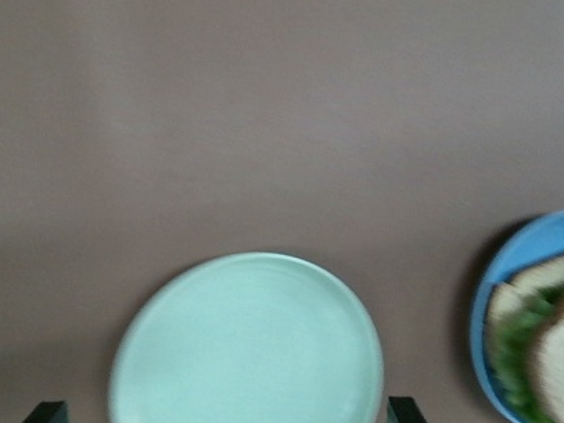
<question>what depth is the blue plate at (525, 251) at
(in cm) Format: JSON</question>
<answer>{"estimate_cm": 47.4}</answer>
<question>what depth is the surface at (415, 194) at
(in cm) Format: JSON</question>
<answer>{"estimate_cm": 44.8}</answer>
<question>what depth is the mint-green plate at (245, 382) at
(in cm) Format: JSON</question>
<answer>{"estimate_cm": 40.7}</answer>
